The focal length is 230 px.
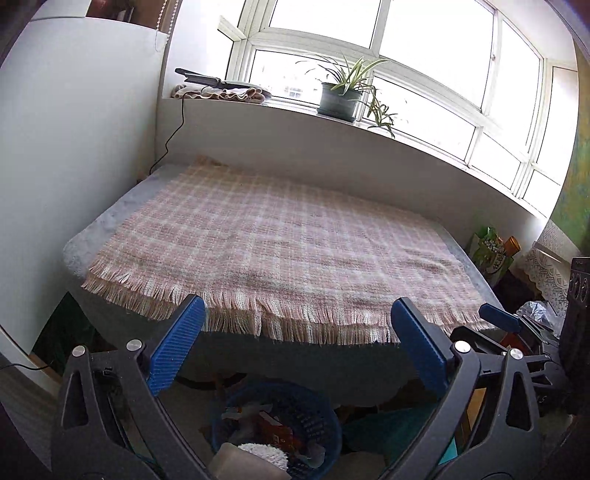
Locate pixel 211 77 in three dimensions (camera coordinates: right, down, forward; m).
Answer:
(-0.249, -0.476, 0.526)

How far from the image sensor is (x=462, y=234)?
0.64 m

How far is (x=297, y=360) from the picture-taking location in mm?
255

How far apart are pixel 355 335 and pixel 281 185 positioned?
0.40 metres

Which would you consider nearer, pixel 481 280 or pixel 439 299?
pixel 439 299

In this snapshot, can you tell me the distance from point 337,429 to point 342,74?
1031mm

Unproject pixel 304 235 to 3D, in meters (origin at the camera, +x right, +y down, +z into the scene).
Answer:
(0.014, -0.004, 0.368)

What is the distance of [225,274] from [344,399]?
0.30 metres

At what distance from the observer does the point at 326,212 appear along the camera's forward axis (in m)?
0.46

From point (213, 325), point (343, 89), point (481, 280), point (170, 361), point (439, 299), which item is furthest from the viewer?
point (343, 89)

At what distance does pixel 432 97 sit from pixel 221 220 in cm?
153.7

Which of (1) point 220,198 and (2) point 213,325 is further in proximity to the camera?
(1) point 220,198

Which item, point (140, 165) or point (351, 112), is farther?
point (351, 112)

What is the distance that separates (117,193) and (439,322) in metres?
0.69

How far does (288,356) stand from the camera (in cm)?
24.8

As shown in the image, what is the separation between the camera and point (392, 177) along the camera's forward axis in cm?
56.4

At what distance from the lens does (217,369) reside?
0.949 ft

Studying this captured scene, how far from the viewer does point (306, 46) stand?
94.9cm

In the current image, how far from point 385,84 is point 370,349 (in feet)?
4.76

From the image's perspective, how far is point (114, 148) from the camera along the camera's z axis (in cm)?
36.6

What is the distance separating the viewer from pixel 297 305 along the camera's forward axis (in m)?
0.25

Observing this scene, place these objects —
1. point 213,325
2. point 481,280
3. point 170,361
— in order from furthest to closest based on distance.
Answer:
point 481,280, point 213,325, point 170,361

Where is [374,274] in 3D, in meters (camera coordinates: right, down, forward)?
(0.116, 0.053, 0.322)
